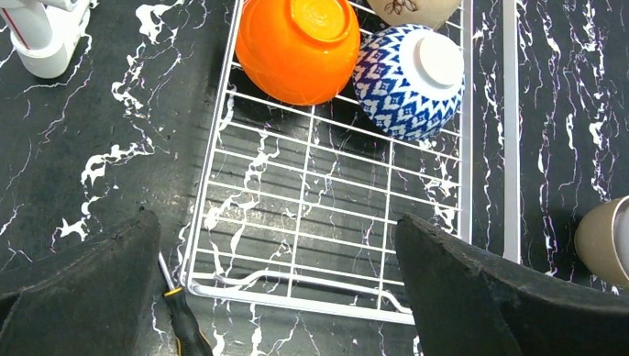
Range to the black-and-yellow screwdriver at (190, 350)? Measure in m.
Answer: The camera sees the black-and-yellow screwdriver at (190, 350) at a depth of 0.298 meters.
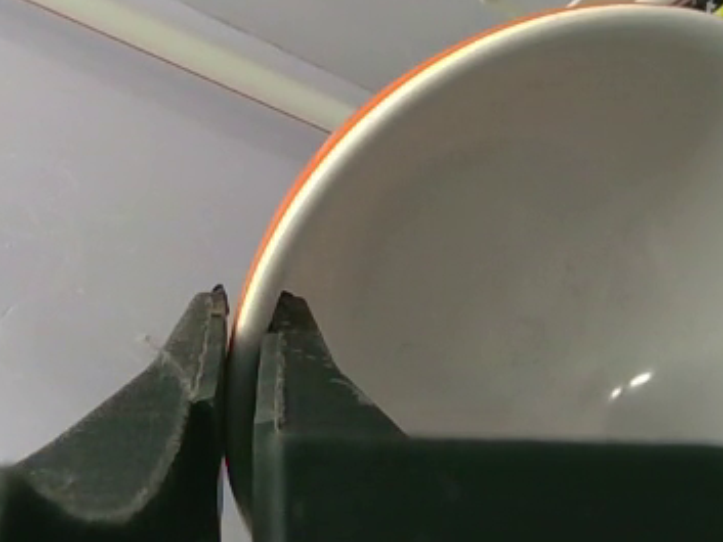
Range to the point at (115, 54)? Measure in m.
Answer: The camera sees the point at (115, 54) at a depth of 0.603 meters.
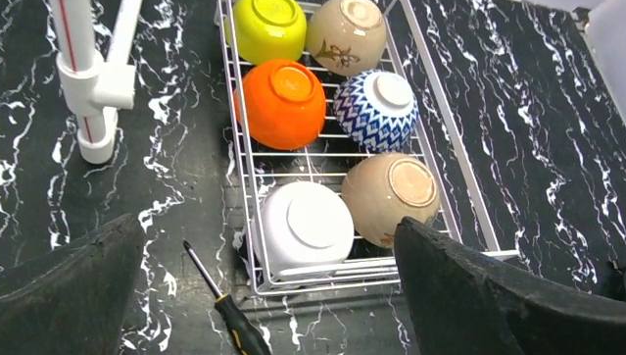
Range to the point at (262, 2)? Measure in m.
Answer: The camera sees the point at (262, 2) at a depth of 0.517 meters.
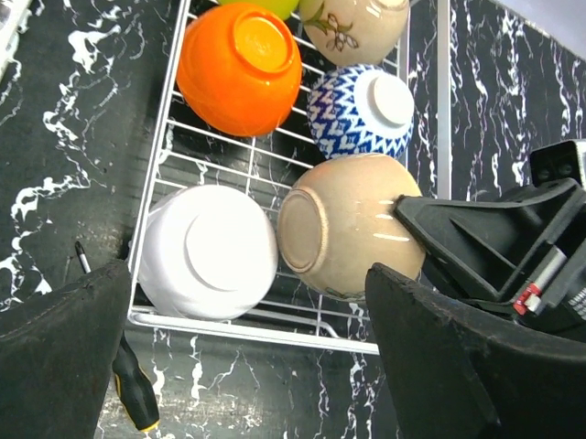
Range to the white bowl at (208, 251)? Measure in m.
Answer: The camera sees the white bowl at (208, 251) at a depth of 0.258 meters.
